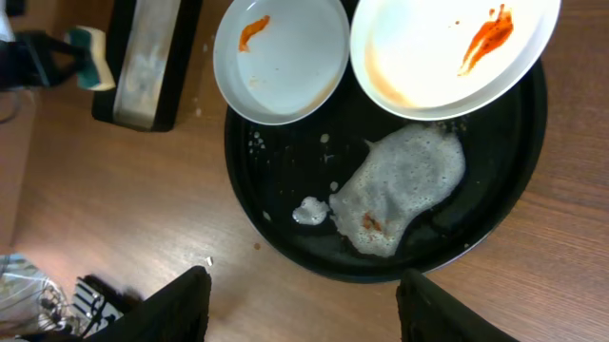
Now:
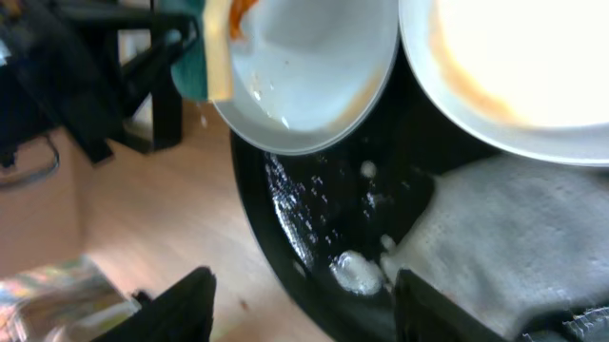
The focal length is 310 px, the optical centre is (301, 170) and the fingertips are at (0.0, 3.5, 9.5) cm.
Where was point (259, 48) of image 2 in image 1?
[258, 58]
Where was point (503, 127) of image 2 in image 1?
[403, 108]
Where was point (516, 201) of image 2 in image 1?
[409, 153]
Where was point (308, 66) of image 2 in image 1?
[290, 72]
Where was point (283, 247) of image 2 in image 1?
[257, 201]
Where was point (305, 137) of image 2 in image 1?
[283, 117]
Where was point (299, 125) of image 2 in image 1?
[279, 110]
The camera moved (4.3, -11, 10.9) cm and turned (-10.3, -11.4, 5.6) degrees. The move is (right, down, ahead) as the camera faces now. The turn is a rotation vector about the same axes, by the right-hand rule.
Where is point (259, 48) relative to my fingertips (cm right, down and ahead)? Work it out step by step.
Same point in image 1: (258, 58)
Lens distortion: small
Without the rotation = (258, 58) rotated by (10.3, 11.4, -5.6) degrees = (305, -6)
Parallax in y = -6 - 48 = -54 px
Pixels from centre = -6 - 170 = -176 px
Depth = (focal length * move down - pixels from centre * move ahead) / parallax = (310 * (-11) - (-176) * 10.9) / (-54) = (-3410 - (-1918.4)) / (-54) = -1491.6 / (-54) = 27.6 cm
Right of the camera = (x - centre x) * depth / focal length = (259 - 301) * 27.6 / 310 = -3.7 cm
Down from the camera = (y - centre y) * depth / focal length = (48 - 170) * 27.6 / 310 = -10.9 cm
Offset = (right, down, depth) - fingertips = (-3.7, -10.9, 27.6) - (0.0, 3.5, 9.5) = (-3.7, -14.4, 18.1) cm
Would the fingertips close on that exact spot? no
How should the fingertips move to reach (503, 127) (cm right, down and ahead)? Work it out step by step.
Same point in image 1: (403, 108)
Lens distortion: small
Without the rotation = (403, 108) rotated by (10.3, 11.4, -5.6) degrees = (475, 23)
Parallax in y = 23 - 127 = -104 px
Pixels from centre = 23 - 170 = -147 px
Depth = (focal length * move down - pixels from centre * move ahead) / parallax = (310 * (-11) - (-147) * 10.9) / (-104) = (-3410 - (-1602.3)) / (-104) = -1807.7 / (-104) = 17.4 cm
Right of the camera ≈ 11.5 cm
Down from the camera ≈ -2.4 cm
Offset = (right, down, depth) - fingertips = (11.5, -2.4, 17.4) - (0.0, 3.5, 9.5) = (11.5, -5.9, 7.9) cm
Would the fingertips close on that exact spot? no
